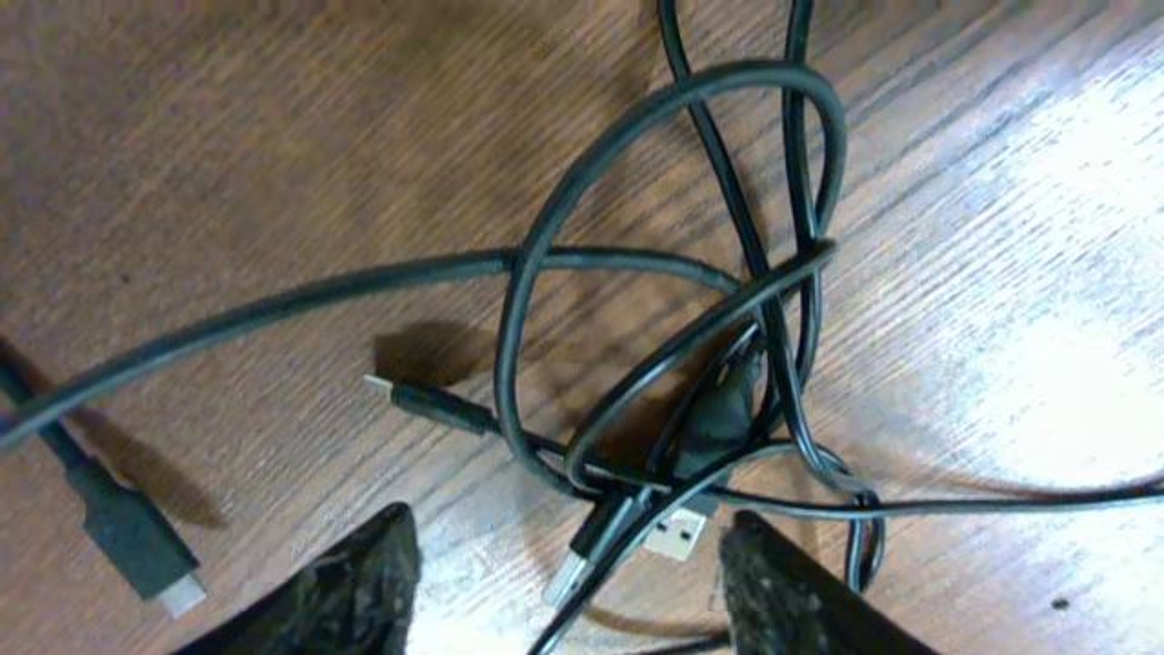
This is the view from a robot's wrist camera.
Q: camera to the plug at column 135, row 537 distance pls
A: 0.132 m
